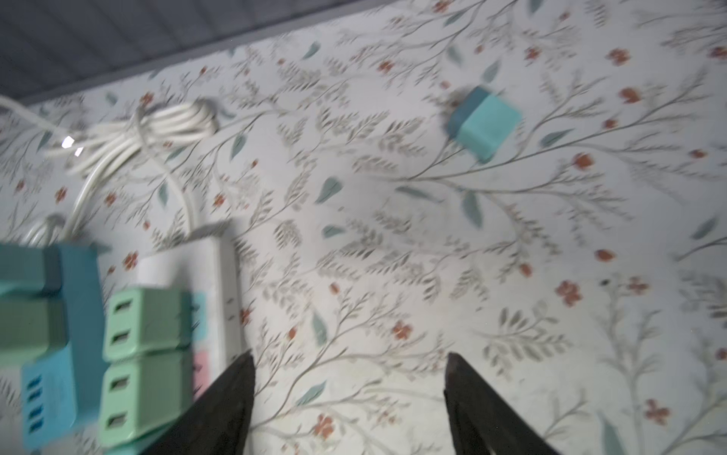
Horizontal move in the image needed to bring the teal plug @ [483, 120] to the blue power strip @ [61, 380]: left.
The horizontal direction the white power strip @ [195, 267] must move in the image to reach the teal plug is right.
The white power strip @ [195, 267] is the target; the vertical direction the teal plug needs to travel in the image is down.
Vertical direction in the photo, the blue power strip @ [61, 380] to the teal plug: up.
